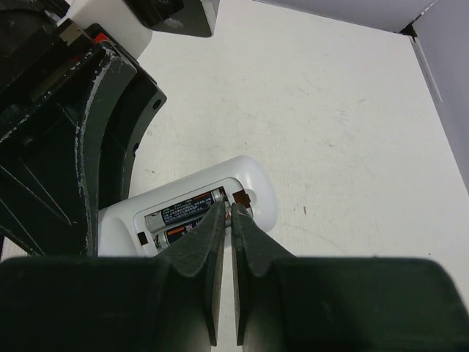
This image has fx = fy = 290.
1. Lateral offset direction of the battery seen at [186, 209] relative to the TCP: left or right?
Left.
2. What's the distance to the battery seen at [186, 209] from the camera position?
~0.148 metres.
